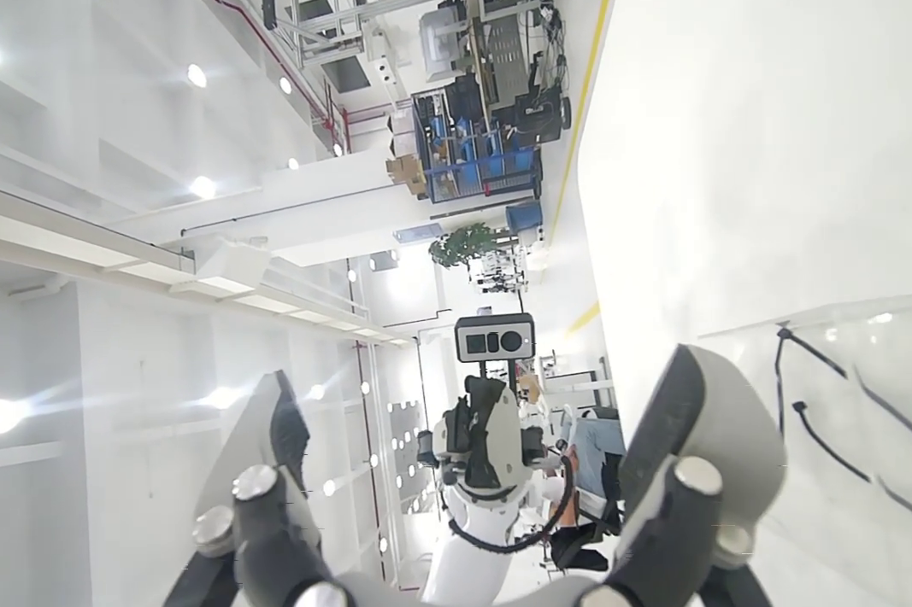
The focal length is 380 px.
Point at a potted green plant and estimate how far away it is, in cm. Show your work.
Position in the image: (473, 240)
Endpoints: (431, 256), (493, 233)
Span in the image = sqrt((493 - 431)**2 + (256 - 233)**2) = 66 px
True span ~ 105.4 cm
Depth = focal length * true span / span in the image = 380 * 105.4 / 66 = 606.8 cm
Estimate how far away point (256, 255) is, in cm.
508.3
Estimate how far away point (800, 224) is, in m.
0.177
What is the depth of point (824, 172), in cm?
16.1
